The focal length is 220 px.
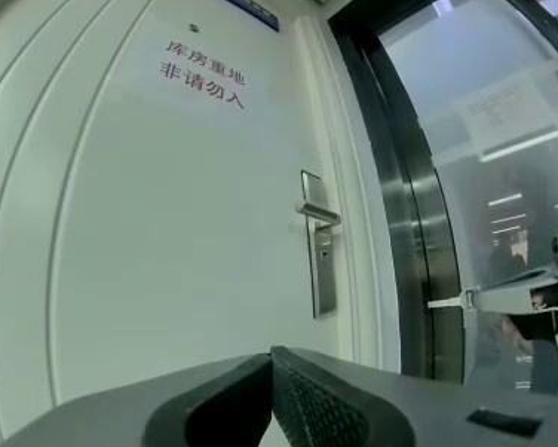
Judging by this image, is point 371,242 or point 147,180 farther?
point 371,242

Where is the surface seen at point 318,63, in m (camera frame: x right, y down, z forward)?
(0.149, -0.598, 0.742)

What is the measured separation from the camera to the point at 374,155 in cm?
84.0

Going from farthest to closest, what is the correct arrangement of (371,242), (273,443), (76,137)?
(371,242), (273,443), (76,137)

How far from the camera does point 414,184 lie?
0.812 metres

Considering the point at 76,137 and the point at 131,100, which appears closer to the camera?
the point at 76,137

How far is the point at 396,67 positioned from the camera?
0.939 meters

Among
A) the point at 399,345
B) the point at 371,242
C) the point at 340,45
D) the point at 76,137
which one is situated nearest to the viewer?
the point at 76,137

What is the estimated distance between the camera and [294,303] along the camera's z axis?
405 mm

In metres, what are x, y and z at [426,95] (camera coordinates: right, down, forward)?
(0.639, -0.562, 0.818)

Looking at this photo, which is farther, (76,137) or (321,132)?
(321,132)

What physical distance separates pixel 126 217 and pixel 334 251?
1.389ft

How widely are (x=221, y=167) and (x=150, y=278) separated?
221mm

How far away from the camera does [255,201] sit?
16.22 inches

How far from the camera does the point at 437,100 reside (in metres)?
0.784

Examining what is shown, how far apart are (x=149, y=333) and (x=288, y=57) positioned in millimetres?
869

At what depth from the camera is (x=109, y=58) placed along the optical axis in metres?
0.283

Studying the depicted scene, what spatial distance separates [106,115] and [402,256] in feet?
2.728

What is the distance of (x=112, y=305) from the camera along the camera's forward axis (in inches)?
8.50

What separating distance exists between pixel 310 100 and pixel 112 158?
0.617 metres

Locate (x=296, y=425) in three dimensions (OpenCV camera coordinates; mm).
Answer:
(9, 87, 75)

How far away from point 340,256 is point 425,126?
73.4 cm

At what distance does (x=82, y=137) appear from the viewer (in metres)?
0.237
